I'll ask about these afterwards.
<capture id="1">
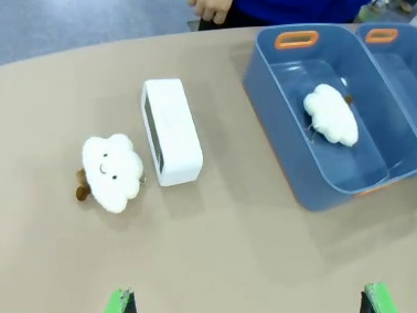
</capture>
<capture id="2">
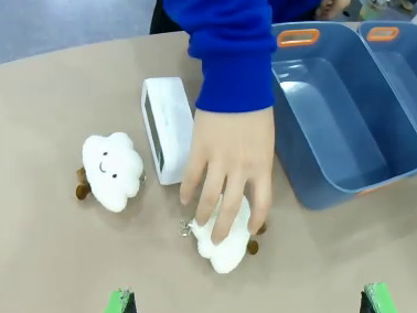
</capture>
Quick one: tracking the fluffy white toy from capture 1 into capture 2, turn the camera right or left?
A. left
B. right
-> A
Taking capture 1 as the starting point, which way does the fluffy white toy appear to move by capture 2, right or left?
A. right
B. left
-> B
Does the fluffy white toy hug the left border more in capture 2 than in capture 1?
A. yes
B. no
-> A
